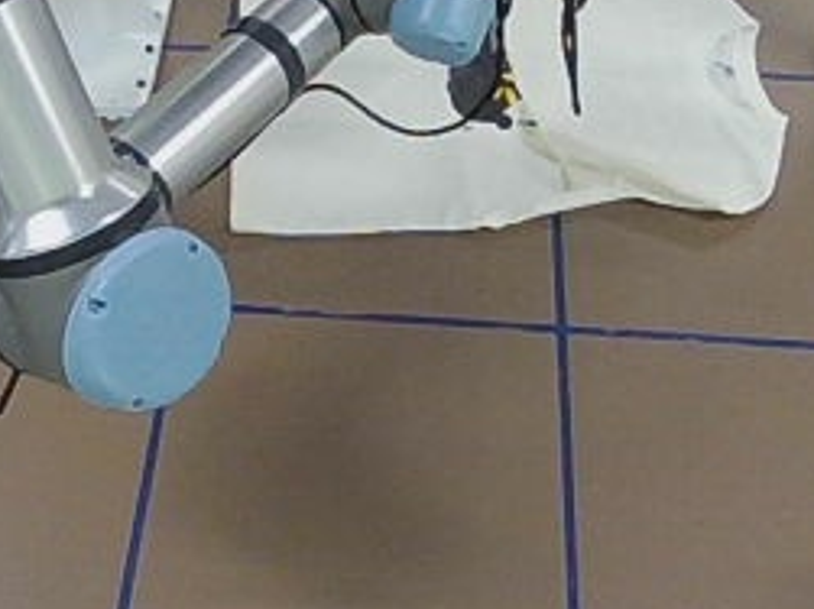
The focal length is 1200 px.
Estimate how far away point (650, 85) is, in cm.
144.7
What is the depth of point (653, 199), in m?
1.326
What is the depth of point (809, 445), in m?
1.160
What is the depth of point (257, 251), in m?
1.298
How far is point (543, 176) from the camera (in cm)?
135.6
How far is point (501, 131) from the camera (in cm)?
140.1
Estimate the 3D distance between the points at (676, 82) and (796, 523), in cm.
58.9
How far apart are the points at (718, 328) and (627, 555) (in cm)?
28.7
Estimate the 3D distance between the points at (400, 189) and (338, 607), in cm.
50.5
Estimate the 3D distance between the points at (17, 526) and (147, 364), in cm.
44.1
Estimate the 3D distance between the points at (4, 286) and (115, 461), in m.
0.447
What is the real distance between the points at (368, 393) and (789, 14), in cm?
79.4
